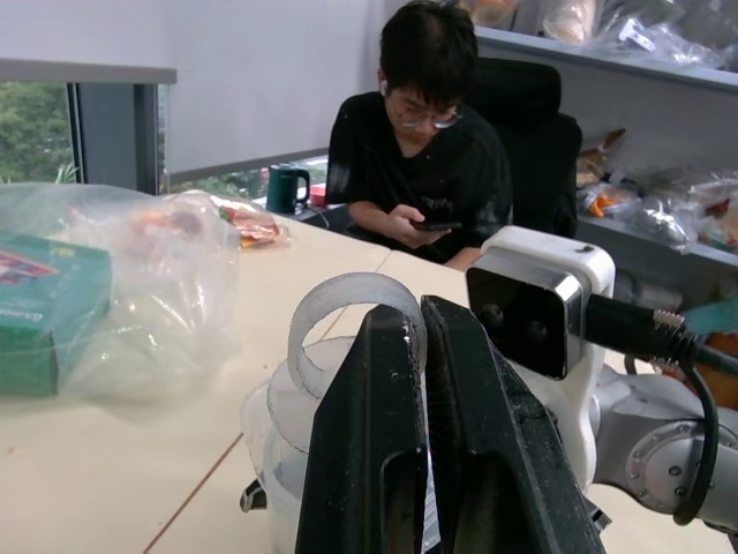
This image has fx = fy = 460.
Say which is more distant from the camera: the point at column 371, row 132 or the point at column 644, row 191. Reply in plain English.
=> Of the point at column 371, row 132 and the point at column 644, row 191, the more distant from the viewpoint is the point at column 644, row 191.
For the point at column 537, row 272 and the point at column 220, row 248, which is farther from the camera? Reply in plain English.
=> Of the point at column 537, row 272 and the point at column 220, row 248, the one farther from the camera is the point at column 220, row 248.
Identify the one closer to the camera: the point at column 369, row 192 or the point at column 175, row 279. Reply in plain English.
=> Looking at the point at column 369, row 192 and the point at column 175, row 279, the camera sits closer to the point at column 175, row 279.
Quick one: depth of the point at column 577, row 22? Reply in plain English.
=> The point at column 577, row 22 has a depth from the camera of 51.4 inches.
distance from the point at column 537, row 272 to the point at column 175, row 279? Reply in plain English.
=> The distance of the point at column 537, row 272 from the point at column 175, row 279 is about 14.4 inches.
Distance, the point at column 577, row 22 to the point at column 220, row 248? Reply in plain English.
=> The straight-line distance between the point at column 577, row 22 and the point at column 220, row 248 is 53.3 inches.
